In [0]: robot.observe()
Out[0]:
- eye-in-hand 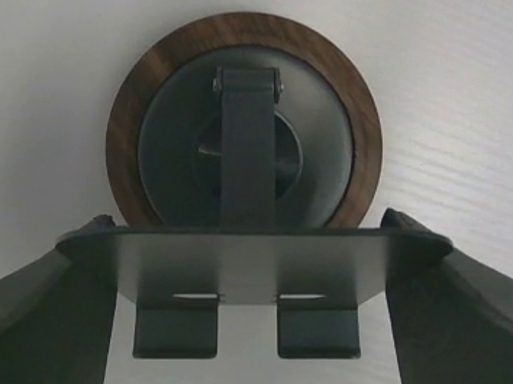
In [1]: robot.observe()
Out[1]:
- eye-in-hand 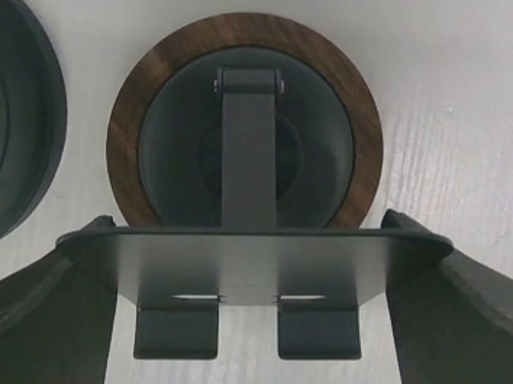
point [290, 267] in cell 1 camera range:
0.11 metres
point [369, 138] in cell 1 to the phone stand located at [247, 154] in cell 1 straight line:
0.05 metres
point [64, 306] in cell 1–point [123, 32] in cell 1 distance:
0.12 metres
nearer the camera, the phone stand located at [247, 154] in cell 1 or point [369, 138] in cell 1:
the phone stand located at [247, 154] in cell 1
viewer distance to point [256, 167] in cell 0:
0.15 metres
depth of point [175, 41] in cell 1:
0.18 metres
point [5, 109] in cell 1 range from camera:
0.19 metres
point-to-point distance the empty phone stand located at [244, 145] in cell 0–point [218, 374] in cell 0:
0.10 metres
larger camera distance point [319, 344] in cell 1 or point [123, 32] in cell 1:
point [123, 32] in cell 1
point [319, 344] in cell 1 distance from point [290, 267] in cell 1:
0.06 metres
